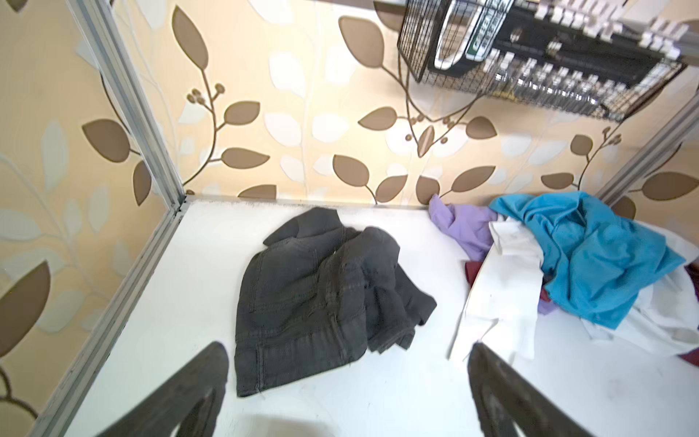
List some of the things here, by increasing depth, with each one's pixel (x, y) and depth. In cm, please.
- black wire basket: [500, 49]; 35.1 cm
- black denim garment: [323, 291]; 38.1 cm
- teal cloth: [598, 261]; 48.1 cm
- white cloth: [500, 310]; 48.1 cm
- purple cloth: [544, 307]; 49.3 cm
- dark red cloth: [472, 269]; 54.3 cm
- purple cloth: [468, 224]; 62.8 cm

